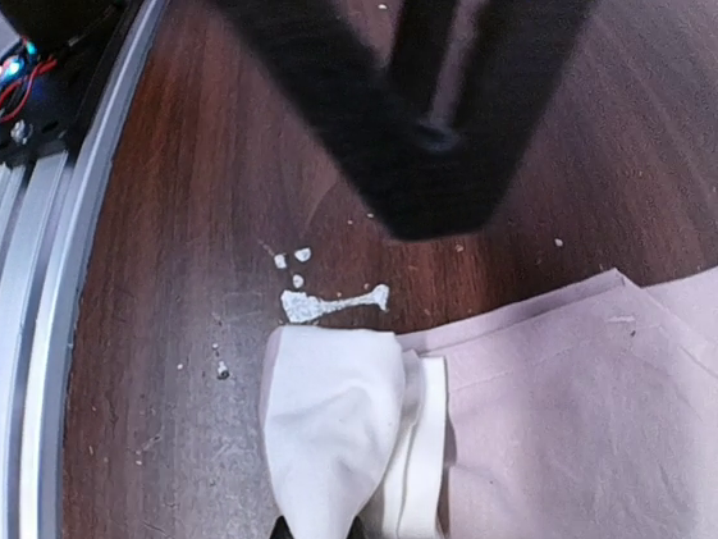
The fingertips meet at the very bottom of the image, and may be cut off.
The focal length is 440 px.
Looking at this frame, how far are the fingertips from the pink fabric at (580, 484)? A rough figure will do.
The gap is 7cm.

